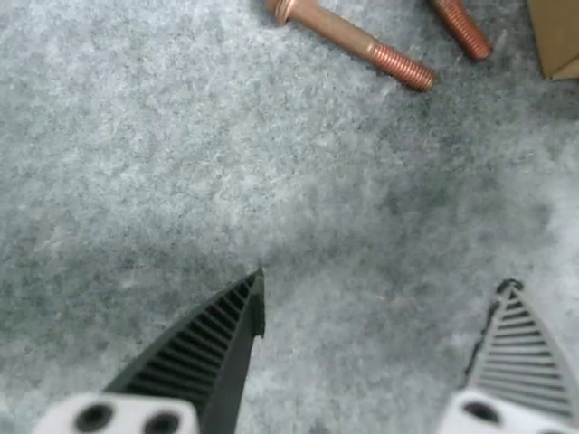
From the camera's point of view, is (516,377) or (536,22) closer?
(516,377)

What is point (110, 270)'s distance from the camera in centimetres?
16.3

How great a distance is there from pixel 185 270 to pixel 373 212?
8.1 centimetres

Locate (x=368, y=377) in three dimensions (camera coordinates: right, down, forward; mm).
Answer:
(31, 63, 160)

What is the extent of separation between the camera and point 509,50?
0.185 meters

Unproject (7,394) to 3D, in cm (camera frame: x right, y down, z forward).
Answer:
(-10.7, 6.8, 15.4)

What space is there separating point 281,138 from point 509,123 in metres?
0.100

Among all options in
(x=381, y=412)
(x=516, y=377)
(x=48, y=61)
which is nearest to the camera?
(x=516, y=377)

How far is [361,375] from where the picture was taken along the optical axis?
0.160 m

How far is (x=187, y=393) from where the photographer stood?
0.271 feet

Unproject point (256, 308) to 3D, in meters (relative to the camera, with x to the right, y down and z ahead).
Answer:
(-0.010, 0.027, 0.120)

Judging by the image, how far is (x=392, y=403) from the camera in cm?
15.9

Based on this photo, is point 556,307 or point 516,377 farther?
point 556,307

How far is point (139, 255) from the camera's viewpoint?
165 millimetres

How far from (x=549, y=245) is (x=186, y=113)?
0.533 ft

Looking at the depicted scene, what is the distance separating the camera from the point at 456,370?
0.529 ft

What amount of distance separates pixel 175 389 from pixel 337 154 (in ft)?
0.388

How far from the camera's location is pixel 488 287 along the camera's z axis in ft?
0.546

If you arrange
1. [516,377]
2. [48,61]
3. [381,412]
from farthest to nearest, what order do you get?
[48,61], [381,412], [516,377]

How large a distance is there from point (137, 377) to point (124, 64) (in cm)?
14.4

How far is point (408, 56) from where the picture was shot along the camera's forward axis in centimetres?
18.3

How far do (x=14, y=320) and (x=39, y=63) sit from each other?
10.9cm
